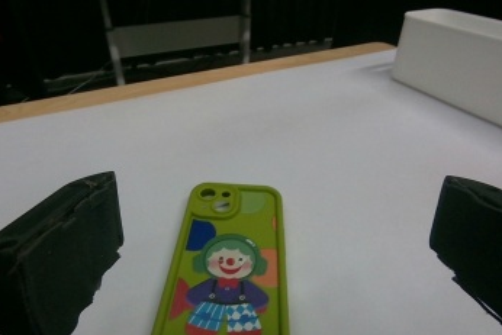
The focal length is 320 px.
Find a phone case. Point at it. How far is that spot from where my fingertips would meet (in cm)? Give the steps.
Where the fingertips would meet: at (273, 195), depth ~ 11.4 cm
Phone case: at (224, 299), depth ~ 18.7 cm
Ahead = object depth - fingertip depth = 18.7 - 11.4 = 7.3 cm
Right of the fingertips ~ -2.3 cm
Down from the fingertips ~ 6.7 cm
Distance = sqrt(ahead**2 + right**2 + down**2) = sqrt(7.3**2 + (-2.3)**2 + 6.7**2) = 10.2 cm
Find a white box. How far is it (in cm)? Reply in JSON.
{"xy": [476, 60], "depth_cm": 38.5}
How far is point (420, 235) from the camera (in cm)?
24.7
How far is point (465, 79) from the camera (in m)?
0.402
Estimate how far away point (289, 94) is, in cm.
44.5
